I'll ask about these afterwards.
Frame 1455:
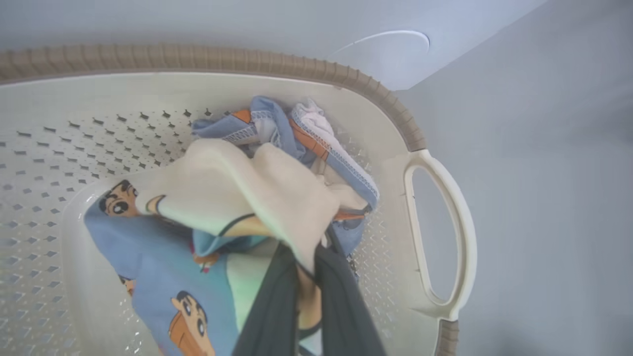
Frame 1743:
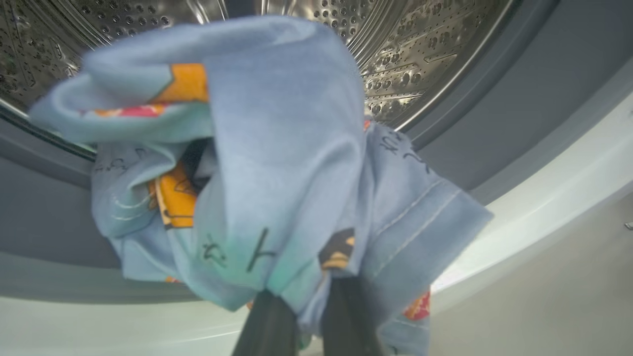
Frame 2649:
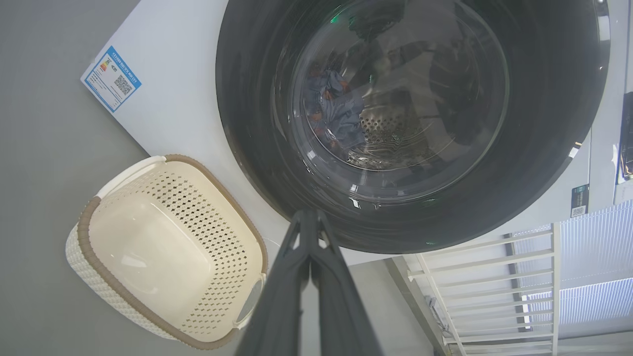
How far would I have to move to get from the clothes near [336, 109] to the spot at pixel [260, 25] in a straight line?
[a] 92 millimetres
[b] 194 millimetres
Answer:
b
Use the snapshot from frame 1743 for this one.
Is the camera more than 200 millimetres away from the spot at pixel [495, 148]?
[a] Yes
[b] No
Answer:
b
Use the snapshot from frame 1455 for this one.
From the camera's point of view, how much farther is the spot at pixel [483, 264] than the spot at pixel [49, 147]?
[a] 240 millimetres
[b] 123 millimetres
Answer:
a
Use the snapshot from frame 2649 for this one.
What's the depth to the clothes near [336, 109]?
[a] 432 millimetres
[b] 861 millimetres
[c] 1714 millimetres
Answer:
a
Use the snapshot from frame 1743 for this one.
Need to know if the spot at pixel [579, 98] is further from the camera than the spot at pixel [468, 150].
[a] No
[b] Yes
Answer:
a
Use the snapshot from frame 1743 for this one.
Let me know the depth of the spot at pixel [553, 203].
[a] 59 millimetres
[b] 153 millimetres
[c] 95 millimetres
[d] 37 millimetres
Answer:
b
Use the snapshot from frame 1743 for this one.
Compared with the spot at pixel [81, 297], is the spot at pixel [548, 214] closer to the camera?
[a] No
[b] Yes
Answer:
a
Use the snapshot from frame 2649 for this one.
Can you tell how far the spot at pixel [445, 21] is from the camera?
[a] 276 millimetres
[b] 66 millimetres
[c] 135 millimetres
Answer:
a
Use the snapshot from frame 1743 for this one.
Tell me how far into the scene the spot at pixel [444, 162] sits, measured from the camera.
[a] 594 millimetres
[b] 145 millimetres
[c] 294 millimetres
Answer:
b
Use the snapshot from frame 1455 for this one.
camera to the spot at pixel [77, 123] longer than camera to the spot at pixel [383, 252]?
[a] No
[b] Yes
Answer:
a
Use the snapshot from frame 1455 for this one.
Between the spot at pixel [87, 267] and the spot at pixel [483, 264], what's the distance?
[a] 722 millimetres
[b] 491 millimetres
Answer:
b
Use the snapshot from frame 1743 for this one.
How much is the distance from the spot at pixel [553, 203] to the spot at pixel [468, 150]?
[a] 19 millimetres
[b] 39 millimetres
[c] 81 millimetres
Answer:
c
